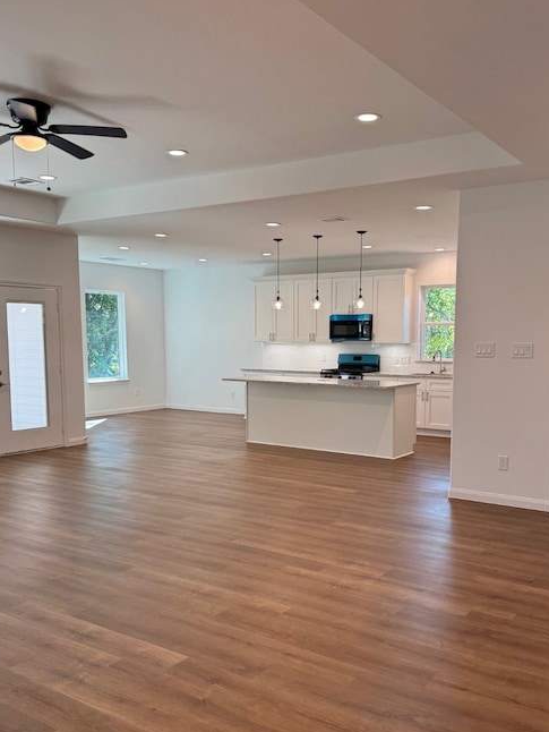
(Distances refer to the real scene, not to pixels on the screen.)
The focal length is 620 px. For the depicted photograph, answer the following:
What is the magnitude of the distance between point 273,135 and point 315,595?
324 cm

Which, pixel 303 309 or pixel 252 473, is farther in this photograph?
pixel 303 309

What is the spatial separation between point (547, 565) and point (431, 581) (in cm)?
82

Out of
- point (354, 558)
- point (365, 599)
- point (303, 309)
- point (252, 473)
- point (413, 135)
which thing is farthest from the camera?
point (303, 309)

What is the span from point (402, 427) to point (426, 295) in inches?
113

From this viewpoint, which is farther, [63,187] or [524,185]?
[63,187]

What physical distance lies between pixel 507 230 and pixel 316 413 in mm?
3388

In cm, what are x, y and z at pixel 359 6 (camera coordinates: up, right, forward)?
(129, 31, 230)

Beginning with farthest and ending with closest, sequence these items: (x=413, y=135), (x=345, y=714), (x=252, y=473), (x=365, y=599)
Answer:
(x=252, y=473) → (x=413, y=135) → (x=365, y=599) → (x=345, y=714)

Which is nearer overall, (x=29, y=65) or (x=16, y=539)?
(x=29, y=65)

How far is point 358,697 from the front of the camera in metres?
2.36

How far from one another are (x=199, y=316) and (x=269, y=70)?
8438 millimetres

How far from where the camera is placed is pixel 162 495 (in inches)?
218

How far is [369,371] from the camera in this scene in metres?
9.58

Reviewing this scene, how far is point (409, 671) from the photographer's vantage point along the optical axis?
2546 millimetres

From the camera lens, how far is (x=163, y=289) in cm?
1225

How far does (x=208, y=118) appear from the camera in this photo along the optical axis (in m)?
4.32

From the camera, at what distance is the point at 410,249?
8.91m

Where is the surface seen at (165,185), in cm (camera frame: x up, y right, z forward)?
(176, -106, 626)

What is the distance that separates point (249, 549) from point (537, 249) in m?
3.24

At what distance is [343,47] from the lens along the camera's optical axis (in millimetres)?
3185

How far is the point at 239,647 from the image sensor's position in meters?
2.78

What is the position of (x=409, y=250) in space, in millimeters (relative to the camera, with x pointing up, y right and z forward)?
(1665, 1968, 9035)
